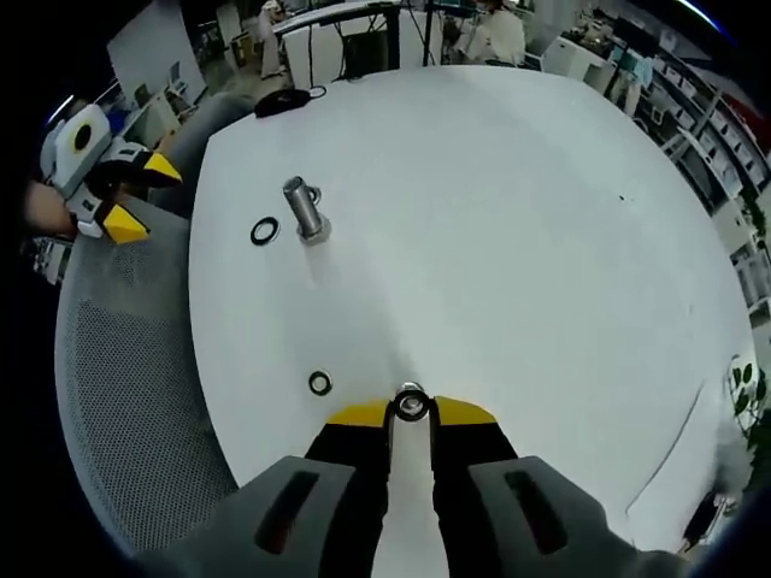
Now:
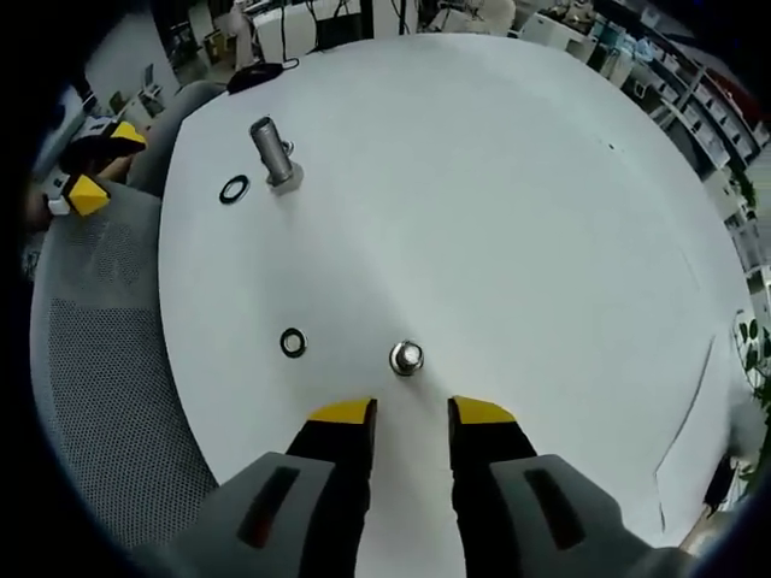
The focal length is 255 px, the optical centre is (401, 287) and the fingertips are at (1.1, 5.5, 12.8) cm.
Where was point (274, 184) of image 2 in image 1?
[304, 236]
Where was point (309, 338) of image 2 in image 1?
[333, 381]
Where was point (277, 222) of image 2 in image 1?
[306, 271]
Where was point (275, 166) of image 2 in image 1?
[305, 222]
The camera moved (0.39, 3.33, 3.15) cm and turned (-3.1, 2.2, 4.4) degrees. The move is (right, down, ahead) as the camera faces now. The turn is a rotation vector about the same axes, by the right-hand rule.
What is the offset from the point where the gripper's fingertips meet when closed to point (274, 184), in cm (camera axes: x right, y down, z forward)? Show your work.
In image 1: (304, 236)
Lens distortion: too large to triangulate
Estimated depth ≈ 18.1 cm
Right of the camera ≈ -10.7 cm
Down from the camera ≈ -8.6 cm
From the fingertips = (right, down, depth) - fingertips = (-10.7, -8.6, 18.1) - (1.1, 5.5, 12.8) = (-11.8, -14.1, 5.3) cm
Is that point where the fingertips would close? no
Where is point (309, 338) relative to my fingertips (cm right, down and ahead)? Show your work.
In image 1: (333, 381)
Lens distortion: too large to triangulate
Estimated depth ≈ 15.2 cm
Right of the camera ≈ -5.9 cm
Down from the camera ≈ 3.3 cm
From the fingertips = (right, down, depth) - fingertips = (-5.9, 3.3, 15.2) - (1.1, 5.5, 12.8) = (-7.0, -2.2, 2.4) cm
Is that point where the fingertips would close? no
